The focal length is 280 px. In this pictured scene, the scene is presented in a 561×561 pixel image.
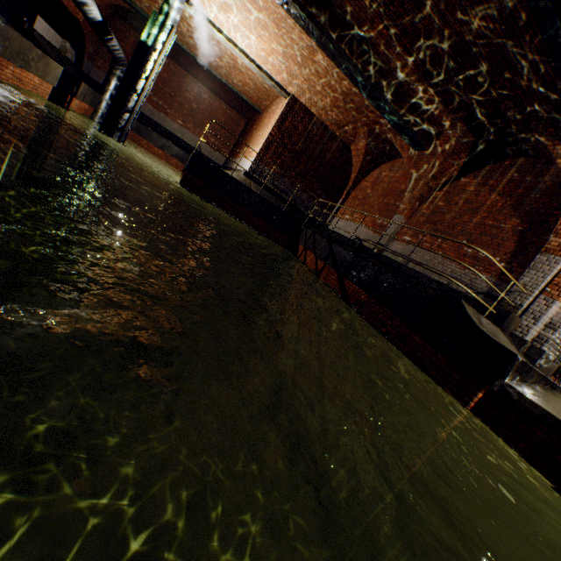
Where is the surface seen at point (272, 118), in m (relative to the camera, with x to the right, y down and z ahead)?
(-0.39, -7.67, 13.30)

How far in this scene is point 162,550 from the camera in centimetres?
414

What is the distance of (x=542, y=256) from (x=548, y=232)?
2.52 feet

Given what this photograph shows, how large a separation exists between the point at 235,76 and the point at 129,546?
18.0 metres

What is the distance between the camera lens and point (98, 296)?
8.46 metres

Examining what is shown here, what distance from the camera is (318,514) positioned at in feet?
17.4

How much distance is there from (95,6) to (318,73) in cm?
727

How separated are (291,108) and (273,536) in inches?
555

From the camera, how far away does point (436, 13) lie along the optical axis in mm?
5609

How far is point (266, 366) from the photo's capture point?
359 inches

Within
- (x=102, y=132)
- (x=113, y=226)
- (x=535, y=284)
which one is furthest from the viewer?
(x=113, y=226)

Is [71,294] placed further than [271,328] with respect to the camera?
No

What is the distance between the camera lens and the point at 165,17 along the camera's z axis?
32.4 feet

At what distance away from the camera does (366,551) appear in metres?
4.85

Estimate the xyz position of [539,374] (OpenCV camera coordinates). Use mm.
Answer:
(4235, 1541, 4586)

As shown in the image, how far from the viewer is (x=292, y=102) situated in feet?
40.1

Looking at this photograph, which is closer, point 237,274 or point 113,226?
point 237,274

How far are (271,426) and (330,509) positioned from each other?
2.17 meters

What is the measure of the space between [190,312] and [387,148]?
1071 cm

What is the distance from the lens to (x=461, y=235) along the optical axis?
8.36 meters

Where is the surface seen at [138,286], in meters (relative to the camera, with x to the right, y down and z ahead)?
(-4.96, 0.20, 9.84)

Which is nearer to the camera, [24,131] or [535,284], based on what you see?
[535,284]

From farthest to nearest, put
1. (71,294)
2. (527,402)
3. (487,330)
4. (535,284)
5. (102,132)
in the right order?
(102,132)
(71,294)
(535,284)
(487,330)
(527,402)
